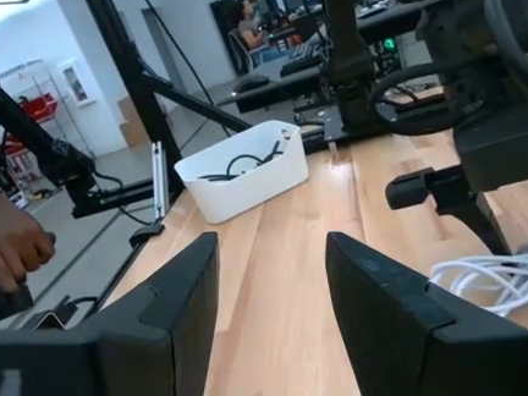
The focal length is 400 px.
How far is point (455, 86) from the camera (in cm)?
27.0
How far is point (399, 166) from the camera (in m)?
0.55
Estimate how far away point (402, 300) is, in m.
0.07
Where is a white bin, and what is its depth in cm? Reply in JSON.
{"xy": [225, 198], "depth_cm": 58.0}
